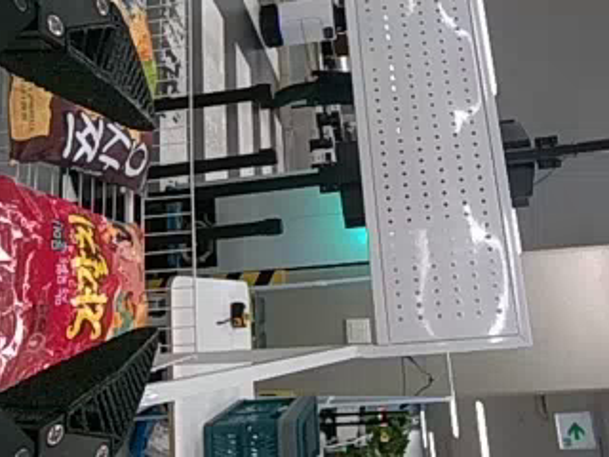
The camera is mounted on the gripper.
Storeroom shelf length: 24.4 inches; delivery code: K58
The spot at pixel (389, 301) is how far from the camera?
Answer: roughly 0.54 m
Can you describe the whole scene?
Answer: The view is turned on its side, with black ridged gripper fingers at the left edge near bags of snacks with Korean writing. Beyond them are a white wire rack, a white panel full of small holes and some black equipment. A teal crate, some greenery and a green sign with an arrow appear toward the bottom.
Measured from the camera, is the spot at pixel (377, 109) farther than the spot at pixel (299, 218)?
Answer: nope
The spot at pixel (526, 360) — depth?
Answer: roughly 1.97 m
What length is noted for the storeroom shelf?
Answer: 24.4 inches
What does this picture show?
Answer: It shows a sideways view of an indoor space, with black gripper fingers around colourful snack bags near a wire rack and a large perforated white panel.
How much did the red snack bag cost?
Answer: The photo can't tell us what it cost.
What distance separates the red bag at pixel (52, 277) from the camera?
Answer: roughly 0.38 m
